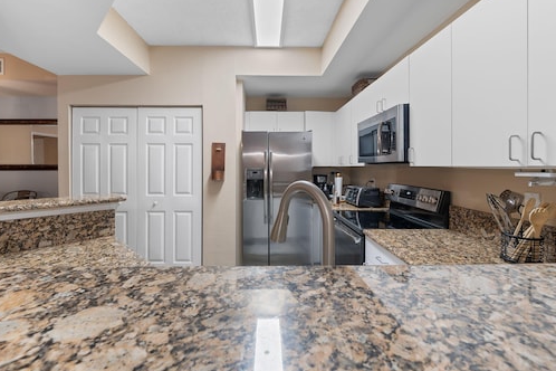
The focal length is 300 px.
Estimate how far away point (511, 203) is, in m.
1.316
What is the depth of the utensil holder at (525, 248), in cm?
117.8
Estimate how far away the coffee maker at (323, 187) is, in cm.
396.0
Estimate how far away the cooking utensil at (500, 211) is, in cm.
133.4
